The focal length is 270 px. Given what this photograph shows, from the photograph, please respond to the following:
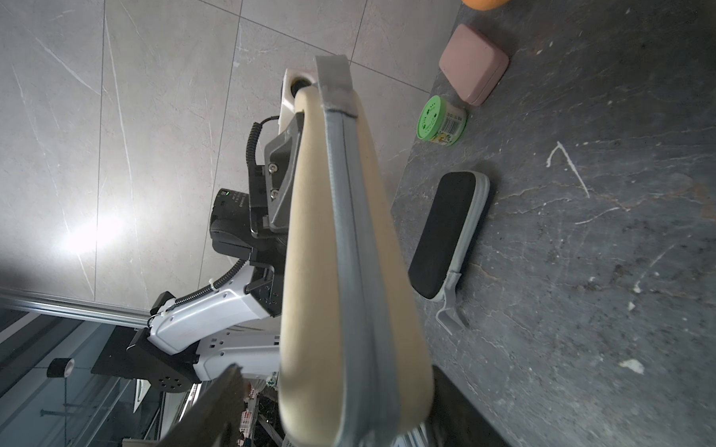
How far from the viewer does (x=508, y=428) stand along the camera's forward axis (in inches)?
10.82

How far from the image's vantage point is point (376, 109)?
65.4cm

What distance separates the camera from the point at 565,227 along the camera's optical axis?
0.27 m

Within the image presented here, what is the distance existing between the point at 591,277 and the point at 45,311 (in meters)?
1.10

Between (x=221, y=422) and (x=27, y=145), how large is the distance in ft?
2.81

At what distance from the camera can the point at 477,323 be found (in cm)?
34.0

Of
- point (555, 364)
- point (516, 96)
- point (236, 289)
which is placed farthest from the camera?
point (516, 96)

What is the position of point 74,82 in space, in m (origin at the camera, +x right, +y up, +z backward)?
(-0.600, 0.279, -0.512)

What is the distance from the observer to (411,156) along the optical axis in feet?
2.01

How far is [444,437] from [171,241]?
76.4 centimetres

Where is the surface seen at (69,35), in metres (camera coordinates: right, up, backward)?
(-0.585, 0.356, -0.489)

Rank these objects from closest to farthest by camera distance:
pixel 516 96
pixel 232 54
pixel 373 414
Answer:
pixel 373 414 < pixel 516 96 < pixel 232 54

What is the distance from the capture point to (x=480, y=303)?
34.2cm

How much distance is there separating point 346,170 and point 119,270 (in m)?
0.83

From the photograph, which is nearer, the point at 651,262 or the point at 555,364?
the point at 651,262

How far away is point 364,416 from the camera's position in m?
0.07

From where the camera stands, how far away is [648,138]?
0.23m

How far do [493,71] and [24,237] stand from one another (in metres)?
1.04

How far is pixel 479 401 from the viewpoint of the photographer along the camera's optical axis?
1.020 ft

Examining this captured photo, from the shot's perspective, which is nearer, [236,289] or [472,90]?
[236,289]

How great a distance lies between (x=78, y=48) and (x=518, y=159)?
0.82 metres

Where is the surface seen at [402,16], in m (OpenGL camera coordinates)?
(0.095, 0.430, -0.606)
